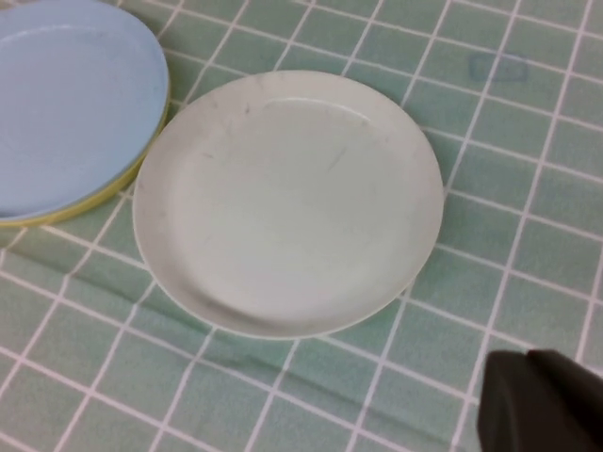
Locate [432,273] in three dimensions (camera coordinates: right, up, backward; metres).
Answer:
(0.084, -0.025, -0.344)

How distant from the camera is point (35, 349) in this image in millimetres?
339

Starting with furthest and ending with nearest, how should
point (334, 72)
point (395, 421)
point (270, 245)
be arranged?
point (334, 72) → point (270, 245) → point (395, 421)

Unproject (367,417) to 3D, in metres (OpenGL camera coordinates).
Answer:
(0.040, -0.100, -0.310)

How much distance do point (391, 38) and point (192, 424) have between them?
305mm

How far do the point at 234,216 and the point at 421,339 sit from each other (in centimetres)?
13.9

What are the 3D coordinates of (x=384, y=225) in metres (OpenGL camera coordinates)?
(0.057, 0.005, -0.358)

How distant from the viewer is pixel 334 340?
12.98 inches

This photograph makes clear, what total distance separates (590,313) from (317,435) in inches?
6.69

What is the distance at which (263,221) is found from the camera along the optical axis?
36.5cm

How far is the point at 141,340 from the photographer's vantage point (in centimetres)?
33.7

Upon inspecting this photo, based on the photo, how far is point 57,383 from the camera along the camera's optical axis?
1.080 ft

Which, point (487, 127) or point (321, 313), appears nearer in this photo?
point (321, 313)

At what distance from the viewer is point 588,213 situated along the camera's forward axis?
355 mm

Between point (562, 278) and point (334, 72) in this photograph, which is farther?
point (334, 72)

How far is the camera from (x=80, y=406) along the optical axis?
323mm

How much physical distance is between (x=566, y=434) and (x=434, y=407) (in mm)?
241

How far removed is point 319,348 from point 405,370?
49mm

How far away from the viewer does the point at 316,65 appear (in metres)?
0.421

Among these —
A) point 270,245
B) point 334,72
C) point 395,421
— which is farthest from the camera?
point 334,72

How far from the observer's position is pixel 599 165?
370 mm

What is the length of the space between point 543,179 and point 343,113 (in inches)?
5.41

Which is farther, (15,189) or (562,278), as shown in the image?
(15,189)
